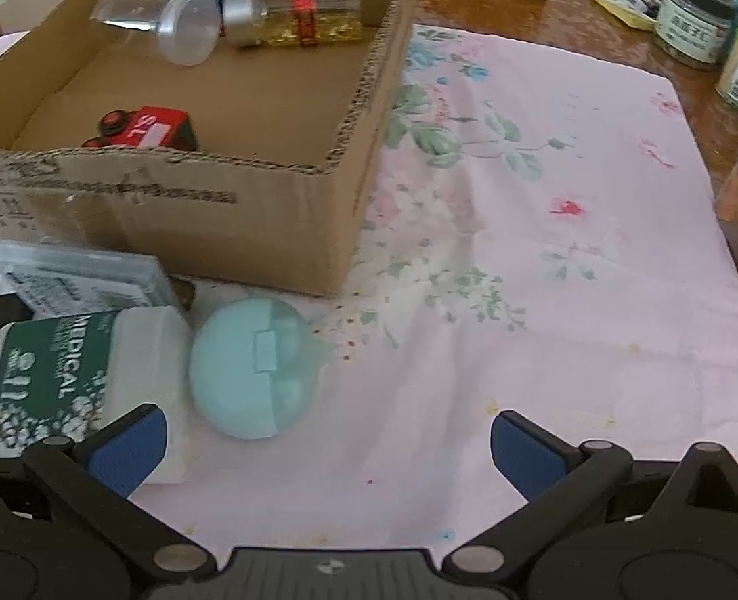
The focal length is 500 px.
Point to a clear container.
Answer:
(171, 20)

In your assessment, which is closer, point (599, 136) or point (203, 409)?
point (203, 409)

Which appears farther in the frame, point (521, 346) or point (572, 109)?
point (572, 109)

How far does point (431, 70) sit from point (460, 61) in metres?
0.027

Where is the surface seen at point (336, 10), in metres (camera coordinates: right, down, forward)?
(-0.019, -0.193, 0.297)

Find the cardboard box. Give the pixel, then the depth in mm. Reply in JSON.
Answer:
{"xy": [143, 209], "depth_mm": 187}

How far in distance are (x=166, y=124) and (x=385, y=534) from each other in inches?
8.45

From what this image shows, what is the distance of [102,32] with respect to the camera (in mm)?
329

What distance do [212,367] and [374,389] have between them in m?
0.066

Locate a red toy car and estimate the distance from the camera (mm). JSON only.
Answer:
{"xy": [151, 129], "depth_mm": 228}

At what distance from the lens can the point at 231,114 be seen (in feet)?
0.919

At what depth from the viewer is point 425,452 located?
0.191 m

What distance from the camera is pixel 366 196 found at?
9.68 inches

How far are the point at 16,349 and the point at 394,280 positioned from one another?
0.168 meters

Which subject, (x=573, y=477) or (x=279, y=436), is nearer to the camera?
(x=573, y=477)

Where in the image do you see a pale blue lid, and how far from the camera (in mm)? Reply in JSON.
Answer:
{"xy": [255, 372], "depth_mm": 183}

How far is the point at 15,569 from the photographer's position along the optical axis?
0.044 metres

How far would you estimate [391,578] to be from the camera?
0.054m

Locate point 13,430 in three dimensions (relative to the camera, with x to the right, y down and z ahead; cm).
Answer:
(-12.9, 4.9, 14.7)

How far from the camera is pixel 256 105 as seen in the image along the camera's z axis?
0.933 ft

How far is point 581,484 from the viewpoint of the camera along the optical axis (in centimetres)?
7.6
